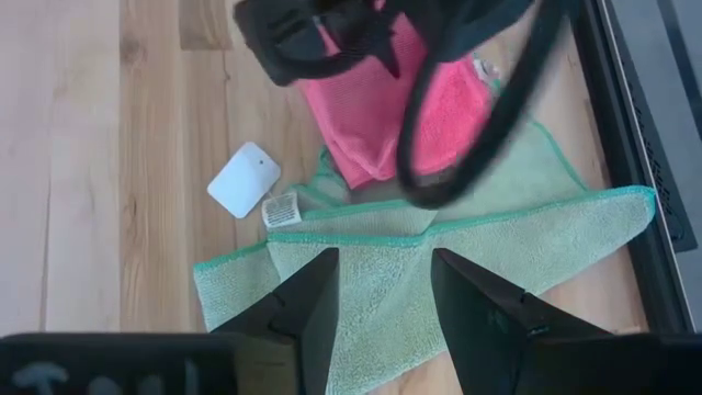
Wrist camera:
What sideways direction in this view does the paper tag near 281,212 need to be moved for it to be in line with the gripper?
Right
Is the cloth near 357,99 aligned with the gripper's forward direction to within 0.53 inches? Return a boolean.
False
To put the cloth near 357,99 at the paper tag, which way in the frame must it move? Answer with up or down.
Down
